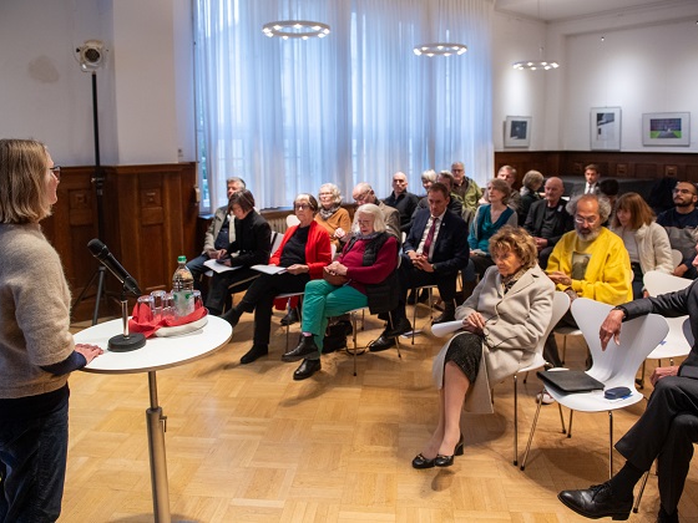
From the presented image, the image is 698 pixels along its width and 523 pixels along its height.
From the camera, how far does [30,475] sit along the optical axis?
2.13 m

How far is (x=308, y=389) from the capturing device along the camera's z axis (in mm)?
4528

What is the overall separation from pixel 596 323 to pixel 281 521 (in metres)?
1.88

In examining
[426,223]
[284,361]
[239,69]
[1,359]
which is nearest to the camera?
[1,359]

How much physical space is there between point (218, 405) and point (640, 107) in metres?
9.56

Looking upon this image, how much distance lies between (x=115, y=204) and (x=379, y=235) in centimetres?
267

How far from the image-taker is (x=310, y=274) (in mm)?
5075

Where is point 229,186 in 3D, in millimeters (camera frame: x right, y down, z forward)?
(-1181, -748, 6609)

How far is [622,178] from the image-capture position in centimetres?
1080

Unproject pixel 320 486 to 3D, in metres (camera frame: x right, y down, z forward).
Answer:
(-0.14, 1.10, 3.27)

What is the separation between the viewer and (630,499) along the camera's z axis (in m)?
2.85

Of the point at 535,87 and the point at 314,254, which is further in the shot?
the point at 535,87

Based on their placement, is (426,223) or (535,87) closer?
(426,223)

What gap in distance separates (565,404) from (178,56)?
5139 millimetres

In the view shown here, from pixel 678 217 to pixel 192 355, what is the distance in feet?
15.1

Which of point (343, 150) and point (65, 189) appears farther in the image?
point (343, 150)

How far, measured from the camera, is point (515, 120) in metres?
11.3

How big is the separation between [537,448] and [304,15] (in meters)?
5.75

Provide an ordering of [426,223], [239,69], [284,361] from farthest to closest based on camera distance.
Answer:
[239,69], [426,223], [284,361]

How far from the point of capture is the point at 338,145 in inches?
321

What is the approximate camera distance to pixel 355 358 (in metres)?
4.84

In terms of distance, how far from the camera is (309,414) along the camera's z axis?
4.13 meters

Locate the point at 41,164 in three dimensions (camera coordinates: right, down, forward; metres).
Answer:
(-0.94, -0.30, 2.04)
